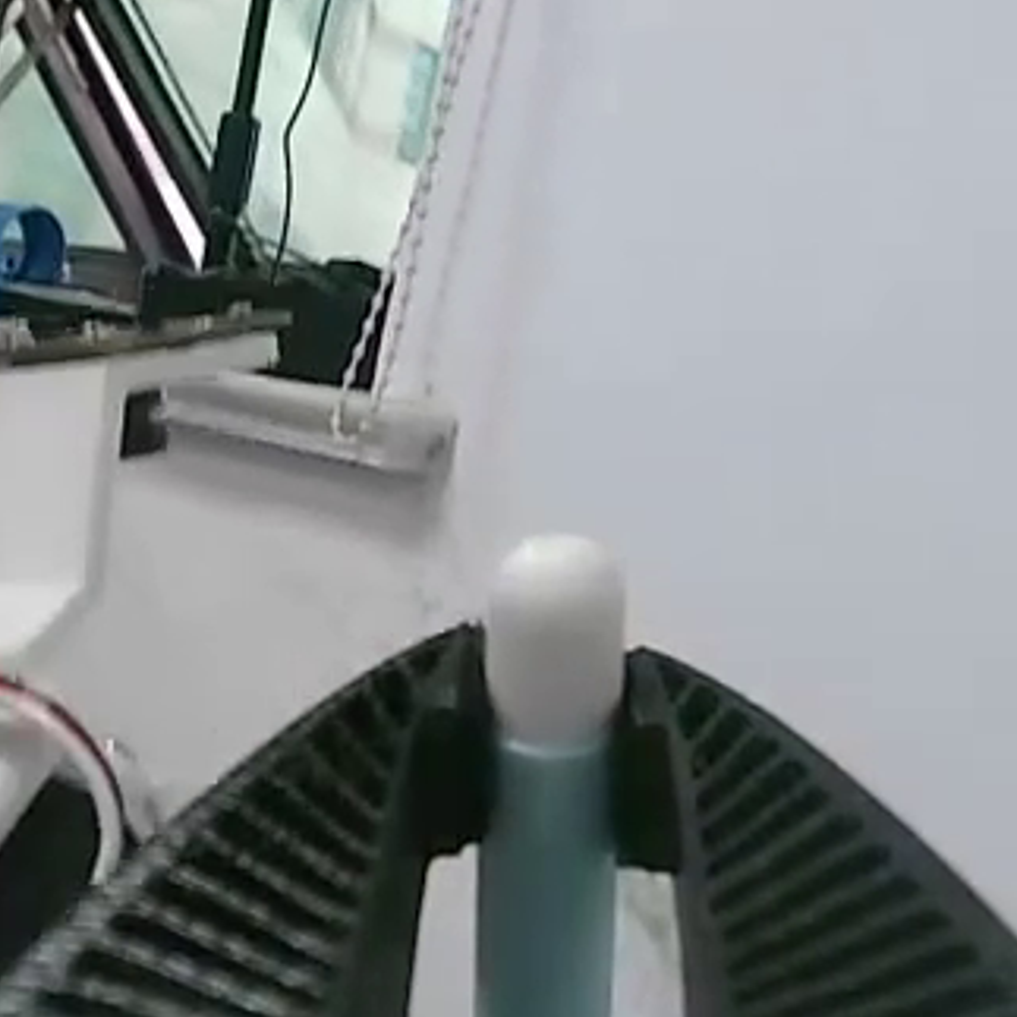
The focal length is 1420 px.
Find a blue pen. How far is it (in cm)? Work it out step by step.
Location: (549, 952)
Endpoints: (488, 834), (611, 840)
Span in pixels = √((611 − 488)² + (840 − 834)²) = 123 px
Physical span ≈ 1.1 cm
Depth = focal length × physical span ÷ span in pixels = 1420 × 1.1 ÷ 123 = 12.7 cm
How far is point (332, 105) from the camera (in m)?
1.015
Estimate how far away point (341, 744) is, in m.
0.107
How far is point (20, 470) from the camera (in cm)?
17.5
